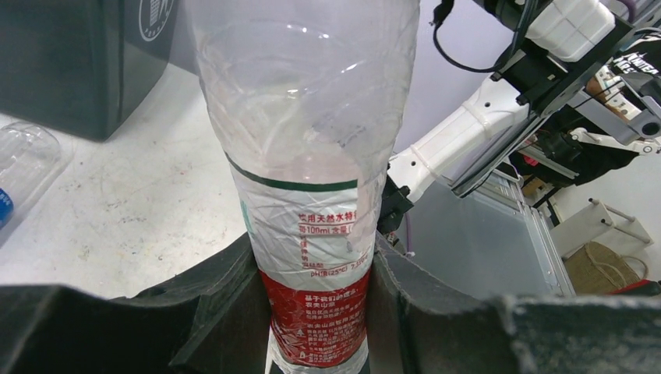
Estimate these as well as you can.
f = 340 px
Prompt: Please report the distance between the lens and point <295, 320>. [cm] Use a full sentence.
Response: Point <295, 320> sits 10.8 cm from the camera.

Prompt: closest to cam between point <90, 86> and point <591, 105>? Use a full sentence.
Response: Looking at point <90, 86> and point <591, 105>, the camera sits closer to point <90, 86>.

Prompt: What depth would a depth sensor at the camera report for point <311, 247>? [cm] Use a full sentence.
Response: Seen from the camera, point <311, 247> lies at a depth of 8.8 cm.

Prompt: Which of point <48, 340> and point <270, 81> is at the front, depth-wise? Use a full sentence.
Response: Looking at point <48, 340> and point <270, 81>, the camera sits closer to point <48, 340>.

